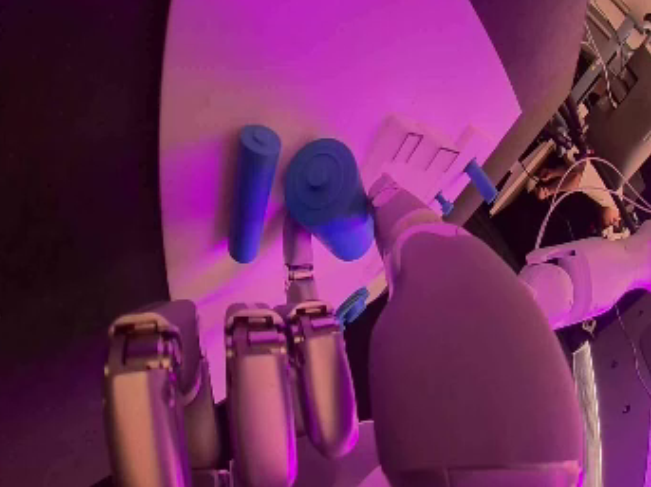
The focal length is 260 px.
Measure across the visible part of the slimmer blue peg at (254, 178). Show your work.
Physical span ≈ 4.9 cm
Edge pixels: (245, 263), (261, 125)
Apparent span = √((261 - 245)² + (263 - 125)²) = 139 px
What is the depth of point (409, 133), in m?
0.13
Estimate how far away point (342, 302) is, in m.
0.35
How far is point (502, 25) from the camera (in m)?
0.12
